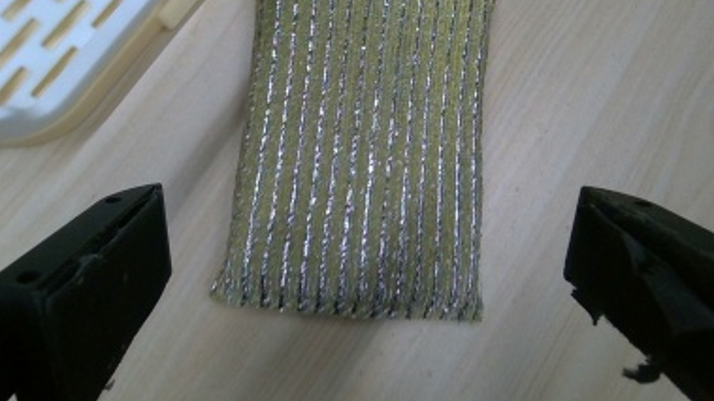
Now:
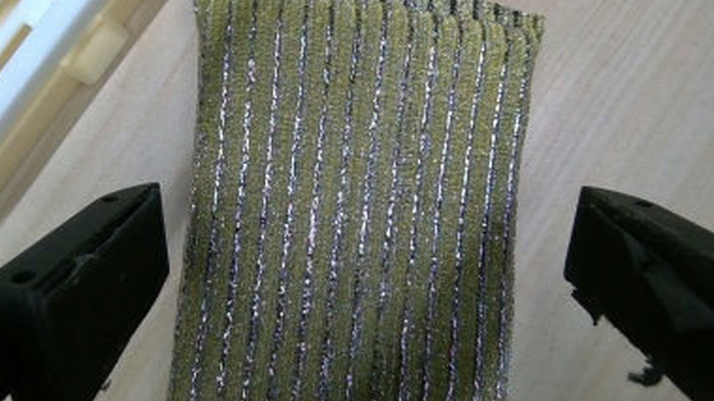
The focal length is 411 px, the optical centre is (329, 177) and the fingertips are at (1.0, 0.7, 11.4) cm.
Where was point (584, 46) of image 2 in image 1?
[528, 13]
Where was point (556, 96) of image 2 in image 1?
[508, 49]
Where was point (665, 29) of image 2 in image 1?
[584, 3]
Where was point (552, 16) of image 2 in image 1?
out of view
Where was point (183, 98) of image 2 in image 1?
[239, 42]
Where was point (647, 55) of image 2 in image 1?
[572, 21]
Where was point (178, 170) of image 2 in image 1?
[233, 92]
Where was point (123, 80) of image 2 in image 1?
[193, 27]
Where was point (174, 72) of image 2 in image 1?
[232, 23]
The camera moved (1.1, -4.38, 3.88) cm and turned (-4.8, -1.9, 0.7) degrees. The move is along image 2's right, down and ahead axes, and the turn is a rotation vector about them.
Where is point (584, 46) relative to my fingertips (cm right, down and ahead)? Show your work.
Match in image 1: (528, 13)
Lens distortion: small
Without the rotation = (528, 13) rotated by (4.8, 1.9, -0.7) degrees = (551, -34)
Disparity in y = -34 - 46 = -80 px
Pixels from centre = -34 - 177 = -211 px
Depth = (focal length · move down - pixels from centre · move ahead) / disparity = (411 · (-4.38) - (-211) · 3.88) / (-80) = (-1800.18 - (-818.68)) / (-80) = -981.5 / (-80) = 12.3 cm
Right of the camera = (x - centre x) · depth / focal length = (584 - 329) · 12.3 / 411 = 7.6 cm
Down from the camera = (y - centre y) · depth / focal length = (46 - 177) · 12.3 / 411 = -3.9 cm
From the fingertips = (right, down, depth) - fingertips = (7.6, -3.9, 12.3) - (1.0, 0.7, 11.4) = (6.6, -4.6, 0.9) cm
If I closed now, would that point be between the fingertips? no
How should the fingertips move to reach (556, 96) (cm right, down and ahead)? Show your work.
Match in image 1: (508, 49)
Lens distortion: small
Without the rotation = (508, 49) rotated by (4.8, 1.9, -0.7) degrees = (528, 5)
Disparity in y = 5 - 96 = -91 px
Pixels from centre = 5 - 177 = -172 px
Depth = (focal length · move down - pixels from centre · move ahead) / disparity = (411 · (-4.38) - (-172) · 3.88) / (-91) = (-1800.18 - (-667.36)) / (-91) = -1132.82 / (-91) = 12.4 cm
Right of the camera = (x - centre x) · depth / focal length = (556 - 329) · 12.4 / 411 = 6.8 cm
Down from the camera = (y - centre y) · depth / focal length = (96 - 177) · 12.4 / 411 = -2.4 cm
From the fingertips = (right, down, depth) - fingertips = (6.8, -2.4, 12.4) - (1.0, 0.7, 11.4) = (5.8, -3.1, 1.0) cm
If I closed now, would that point be between the fingertips? no
